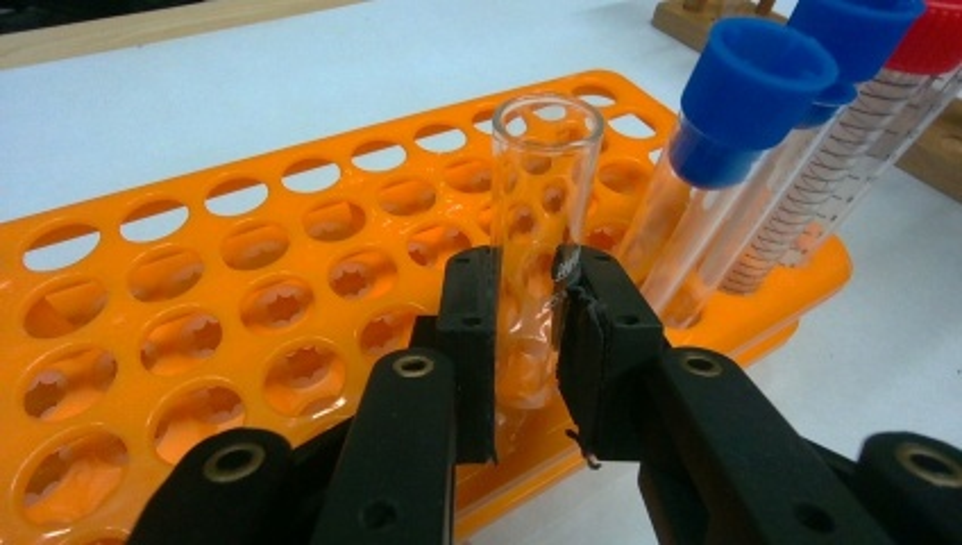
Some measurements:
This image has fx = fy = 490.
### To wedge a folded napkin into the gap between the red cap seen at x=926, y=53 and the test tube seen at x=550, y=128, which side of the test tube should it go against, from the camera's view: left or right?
Right.

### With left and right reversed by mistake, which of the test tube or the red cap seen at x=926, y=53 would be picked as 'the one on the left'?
The red cap.

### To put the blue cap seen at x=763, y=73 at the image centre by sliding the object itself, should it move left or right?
Left.

